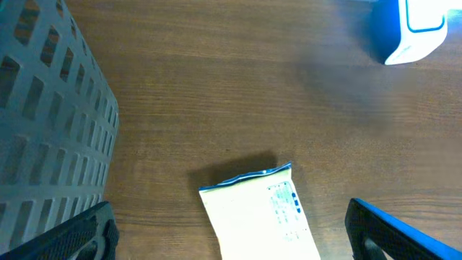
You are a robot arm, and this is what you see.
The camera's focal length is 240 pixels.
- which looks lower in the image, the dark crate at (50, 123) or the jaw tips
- the jaw tips
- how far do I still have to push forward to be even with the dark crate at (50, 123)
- 3.4 inches
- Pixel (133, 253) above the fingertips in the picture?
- no
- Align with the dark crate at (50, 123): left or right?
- left
